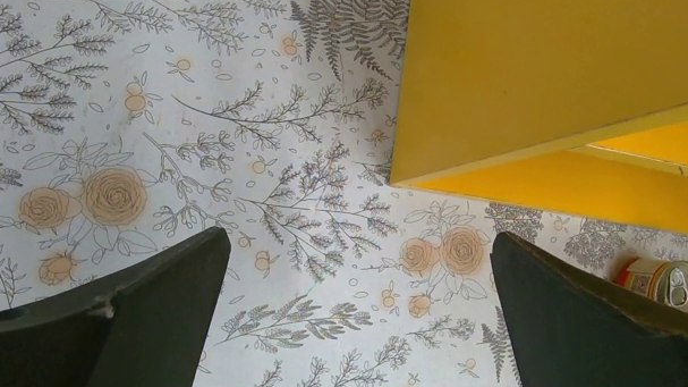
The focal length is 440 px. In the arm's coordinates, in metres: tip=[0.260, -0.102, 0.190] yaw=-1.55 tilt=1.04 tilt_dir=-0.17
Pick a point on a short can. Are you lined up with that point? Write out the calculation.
Short can: pixel (676, 285)
Spot straight below the gripper: (283, 240)
Offset right in the image ~ 0.326 m
Offset up in the image ~ -0.038 m
Image right, in the arm's axes = (cos(yaw), sin(yaw)) = (cos(-1.55), sin(-1.55)) = (0.021, -1.000)
Image up, in the arm's axes = (-sin(yaw), cos(yaw)) = (1.000, 0.021)
Move = offset right * image right + offset up * image up = 0.326 * (0.021, -1.000) + (-0.038) * (1.000, 0.021) = (-0.031, -0.327) m
Goal = tip + move = (0.260, -0.102) + (-0.031, -0.327) = (0.229, -0.429) m
Length of the move = sqrt((-0.031)**2 + (-0.327)**2) = 0.328 m
Lined up (within 0.02 m)? 0.328 >= 0.02, so no
